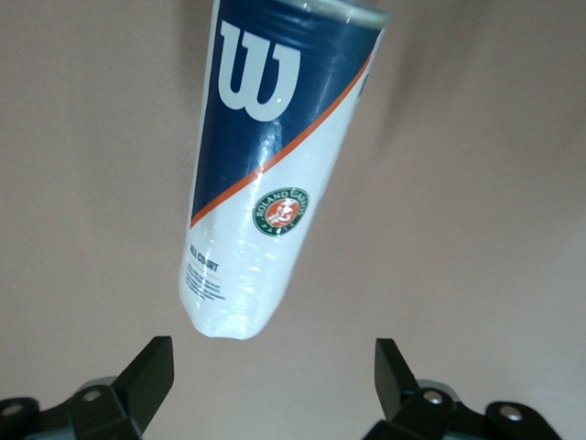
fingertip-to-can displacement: right: 0.007 m / up: 0.124 m / back: 0.023 m
